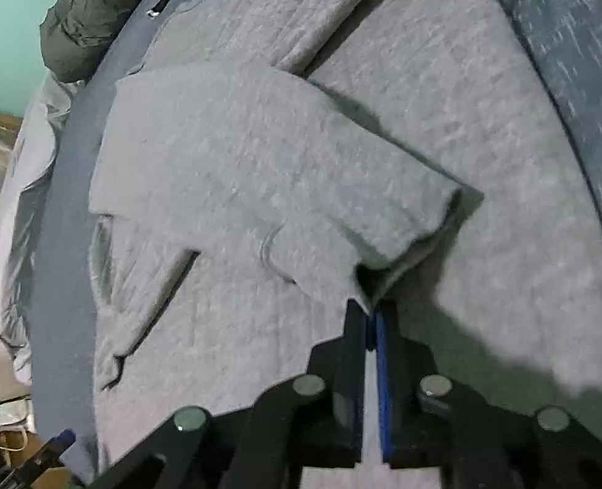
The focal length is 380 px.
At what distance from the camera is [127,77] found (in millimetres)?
446

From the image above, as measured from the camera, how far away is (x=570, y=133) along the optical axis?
10.6 cm

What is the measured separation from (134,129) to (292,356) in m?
0.333

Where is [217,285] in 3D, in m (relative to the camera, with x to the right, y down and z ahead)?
(-0.052, 0.026, 0.234)

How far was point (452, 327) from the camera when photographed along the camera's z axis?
0.120m

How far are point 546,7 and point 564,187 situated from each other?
9.0cm

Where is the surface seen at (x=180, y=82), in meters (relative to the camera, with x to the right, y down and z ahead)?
(-0.118, -0.147, 0.323)

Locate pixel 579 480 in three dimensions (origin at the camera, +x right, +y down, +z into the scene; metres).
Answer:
(0.045, 0.043, 0.043)

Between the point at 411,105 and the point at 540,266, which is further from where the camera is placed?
the point at 411,105

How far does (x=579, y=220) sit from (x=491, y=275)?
3.5cm

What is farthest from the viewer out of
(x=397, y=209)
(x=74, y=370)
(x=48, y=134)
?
(x=48, y=134)

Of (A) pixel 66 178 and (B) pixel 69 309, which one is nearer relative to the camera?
(B) pixel 69 309

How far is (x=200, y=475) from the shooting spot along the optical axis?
0.206 feet

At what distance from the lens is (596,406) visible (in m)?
0.078

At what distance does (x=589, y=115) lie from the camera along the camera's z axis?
0.328 ft

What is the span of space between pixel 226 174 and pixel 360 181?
0.108 m

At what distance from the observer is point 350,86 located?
18.8 cm

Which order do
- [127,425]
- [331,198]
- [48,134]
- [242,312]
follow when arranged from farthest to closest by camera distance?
[48,134], [127,425], [242,312], [331,198]

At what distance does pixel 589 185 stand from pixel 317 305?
0.396ft

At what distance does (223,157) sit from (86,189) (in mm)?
492

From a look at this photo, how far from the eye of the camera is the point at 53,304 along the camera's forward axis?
650 millimetres

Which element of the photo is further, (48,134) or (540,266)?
(48,134)

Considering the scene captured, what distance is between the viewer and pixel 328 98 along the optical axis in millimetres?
181
